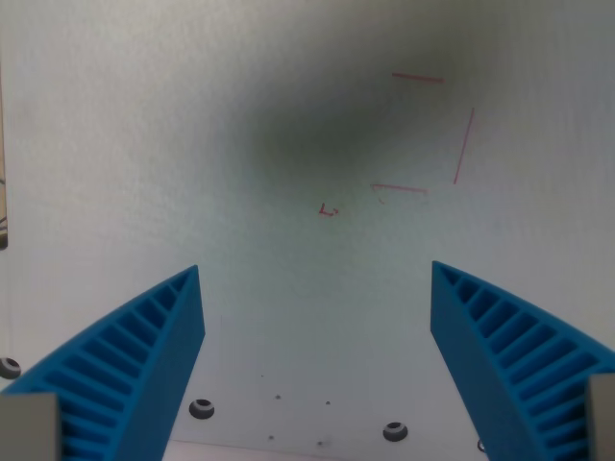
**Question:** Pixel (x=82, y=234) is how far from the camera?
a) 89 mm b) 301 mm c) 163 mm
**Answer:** b

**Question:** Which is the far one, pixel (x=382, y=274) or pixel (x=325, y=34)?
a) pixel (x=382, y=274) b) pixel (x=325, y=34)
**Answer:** a

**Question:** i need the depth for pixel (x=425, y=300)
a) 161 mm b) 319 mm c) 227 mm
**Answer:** b

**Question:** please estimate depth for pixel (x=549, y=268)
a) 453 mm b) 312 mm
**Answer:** b

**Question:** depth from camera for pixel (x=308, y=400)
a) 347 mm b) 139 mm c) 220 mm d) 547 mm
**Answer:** a

